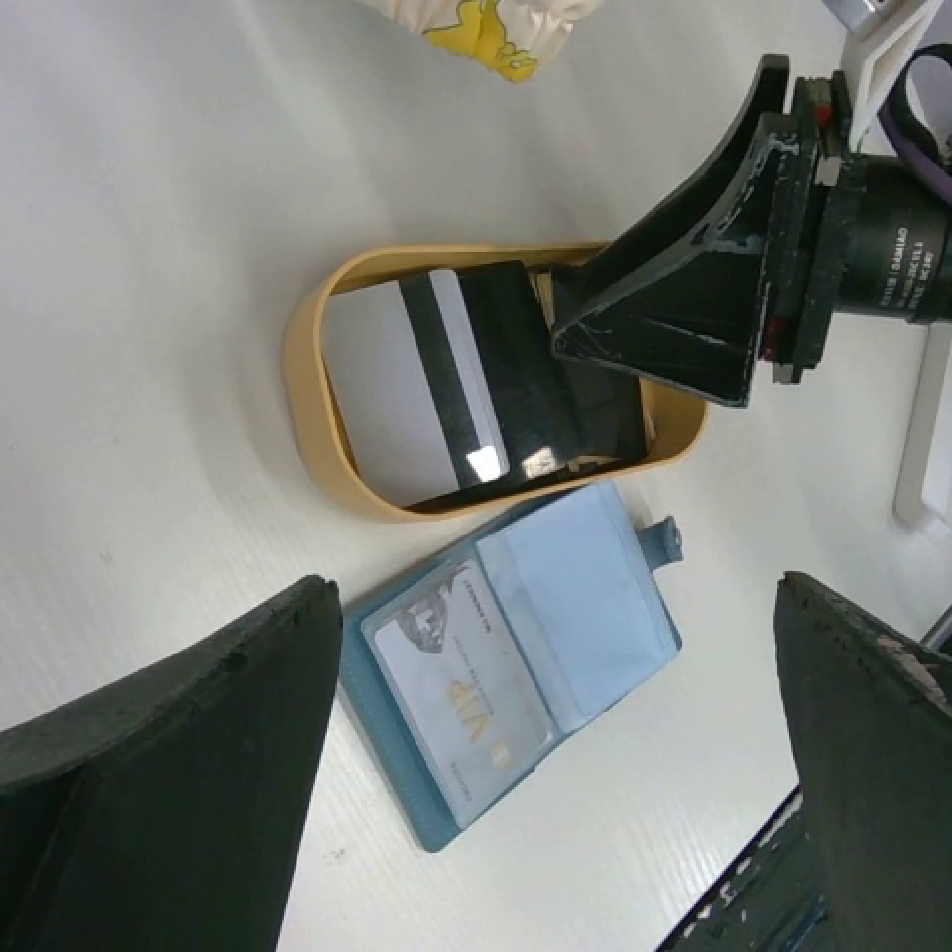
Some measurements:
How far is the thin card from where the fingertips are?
207 mm
